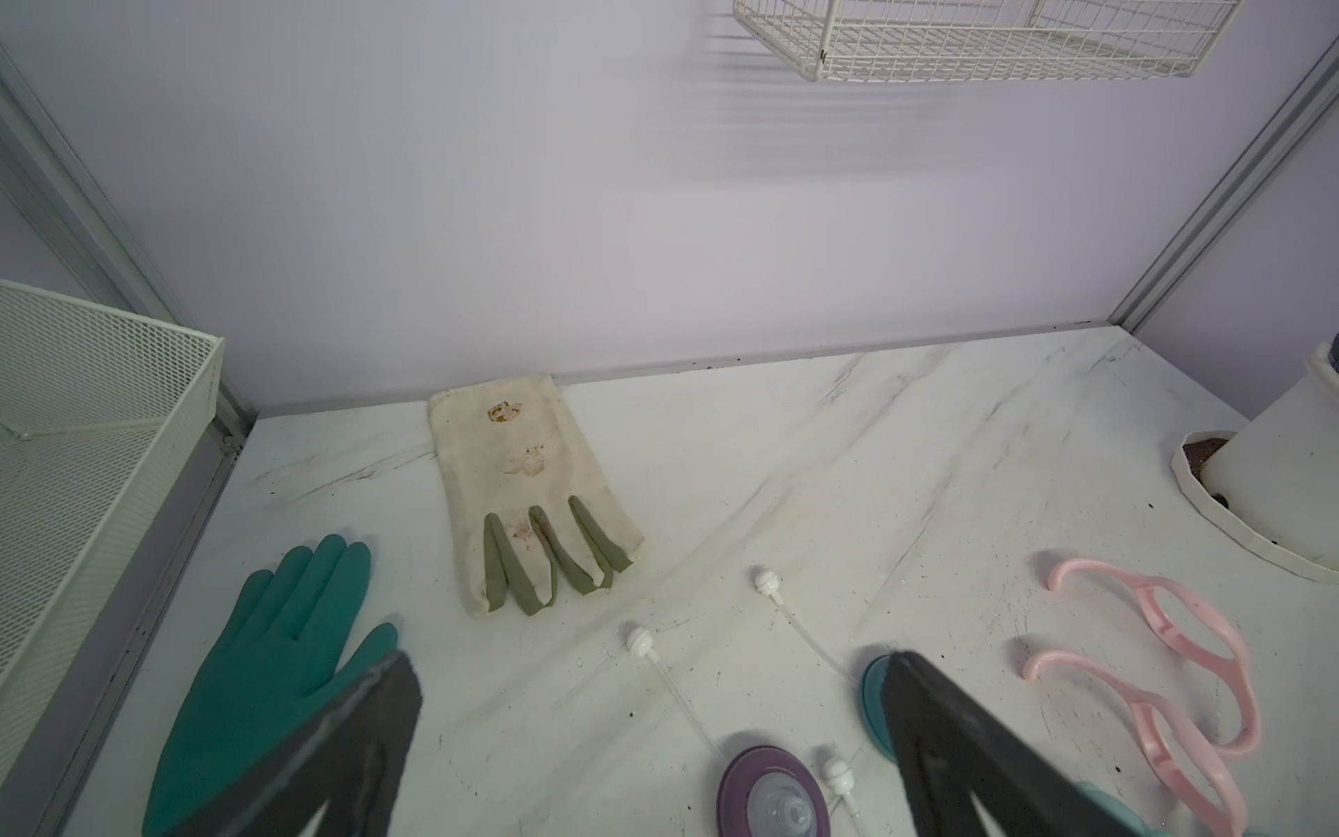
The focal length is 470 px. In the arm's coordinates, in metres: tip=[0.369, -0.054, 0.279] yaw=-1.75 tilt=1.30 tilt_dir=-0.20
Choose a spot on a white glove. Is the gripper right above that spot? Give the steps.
White glove: at (520, 464)
Going straight down, the gripper lands: below the picture
Offset right in the picture ≈ -0.117 m
Offset up in the picture ≈ 0.262 m
Picture right, in the arm's axes = (cos(yaw), sin(yaw)) = (cos(-1.75), sin(-1.75)) = (-0.178, -0.984)
Picture up, in the arm's axes = (-sin(yaw), cos(yaw)) = (0.984, -0.178)
Move = offset right × picture right + offset up × picture up = -0.117 × (-0.178, -0.984) + 0.262 × (0.984, -0.178) = (0.279, 0.068) m
Target = tip + move = (0.369, -0.054) + (0.279, 0.068) = (0.648, 0.014) m
Length of the move = √(0.279² + 0.068²) = 0.287 m
Lined up (within 0.02 m)? 0.287 ≥ 0.02, so no
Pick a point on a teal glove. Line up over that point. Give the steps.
Teal glove: at (275, 653)
Going straight down, the gripper lands: below the picture
Offset right in the picture ≈ -0.245 m
Offset up in the picture ≈ 0.096 m
Picture right, in the arm's axes = (cos(yaw), sin(yaw)) = (cos(-1.75), sin(-1.75)) = (-0.178, -0.984)
Picture up, in the arm's axes = (-sin(yaw), cos(yaw)) = (0.984, -0.178)
Move = offset right × picture right + offset up × picture up = -0.245 × (-0.178, -0.984) + 0.096 × (0.984, -0.178) = (0.138, 0.224) m
Target = tip + move = (0.369, -0.054) + (0.138, 0.224) = (0.507, 0.170) m
Length of the move = √(0.138² + 0.224²) = 0.263 m
Lined up already (within 0.02 m)? 0.263 ≥ 0.02, so no
